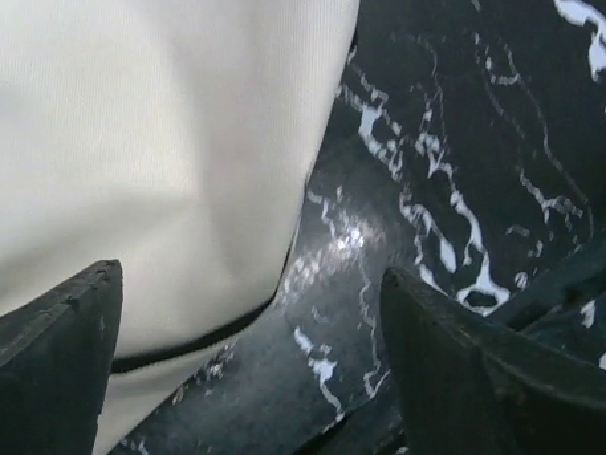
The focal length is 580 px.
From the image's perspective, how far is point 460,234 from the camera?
0.905 feet

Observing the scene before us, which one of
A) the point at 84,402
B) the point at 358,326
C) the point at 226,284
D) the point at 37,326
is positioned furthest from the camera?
the point at 358,326

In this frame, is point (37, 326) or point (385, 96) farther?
point (385, 96)

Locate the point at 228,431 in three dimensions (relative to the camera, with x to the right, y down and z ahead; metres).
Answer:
(-0.031, 0.083, 0.234)

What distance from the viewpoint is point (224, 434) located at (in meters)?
0.233

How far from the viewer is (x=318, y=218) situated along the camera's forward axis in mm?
251

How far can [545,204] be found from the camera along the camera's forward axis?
0.963 ft

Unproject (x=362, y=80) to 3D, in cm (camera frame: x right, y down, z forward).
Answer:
(2.6, -6.7, 26.1)

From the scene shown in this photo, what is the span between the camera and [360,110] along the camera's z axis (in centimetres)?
26.0

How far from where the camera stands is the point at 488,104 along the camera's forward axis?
284mm

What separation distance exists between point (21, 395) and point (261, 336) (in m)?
0.157

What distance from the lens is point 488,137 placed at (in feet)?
0.930

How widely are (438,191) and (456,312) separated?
168 millimetres

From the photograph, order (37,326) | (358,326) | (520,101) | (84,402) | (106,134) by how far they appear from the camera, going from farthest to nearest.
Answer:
(520,101), (358,326), (106,134), (84,402), (37,326)

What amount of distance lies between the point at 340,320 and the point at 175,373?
7.4cm

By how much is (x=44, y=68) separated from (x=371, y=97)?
14.4 cm

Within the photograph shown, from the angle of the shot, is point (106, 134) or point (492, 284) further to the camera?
point (492, 284)

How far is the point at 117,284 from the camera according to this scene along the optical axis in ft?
0.485

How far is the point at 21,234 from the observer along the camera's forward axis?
0.177 metres

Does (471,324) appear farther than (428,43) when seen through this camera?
No

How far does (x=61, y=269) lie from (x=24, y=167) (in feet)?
0.118

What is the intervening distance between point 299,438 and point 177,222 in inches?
4.33

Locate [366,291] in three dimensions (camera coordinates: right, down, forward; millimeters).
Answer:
(27, 28, 258)
